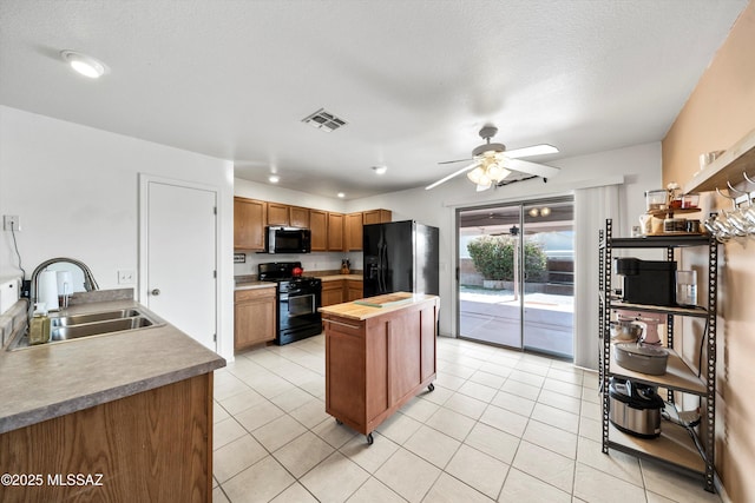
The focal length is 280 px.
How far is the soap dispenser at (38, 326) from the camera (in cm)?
135.1
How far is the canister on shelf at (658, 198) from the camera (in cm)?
187.8
